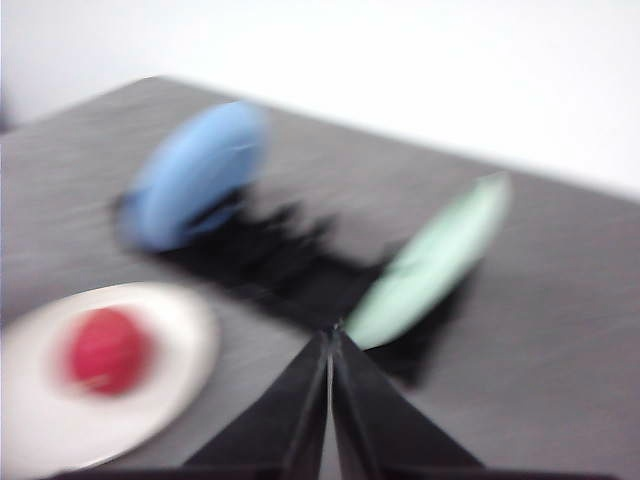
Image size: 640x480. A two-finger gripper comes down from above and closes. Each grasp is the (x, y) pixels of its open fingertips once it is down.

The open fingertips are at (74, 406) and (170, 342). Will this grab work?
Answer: No

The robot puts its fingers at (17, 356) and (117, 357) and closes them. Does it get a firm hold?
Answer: No

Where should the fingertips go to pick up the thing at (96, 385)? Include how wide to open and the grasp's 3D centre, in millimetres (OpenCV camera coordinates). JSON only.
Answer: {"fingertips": [[54, 379], [157, 329]], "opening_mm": 90, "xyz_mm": [-198, 104, 409]}

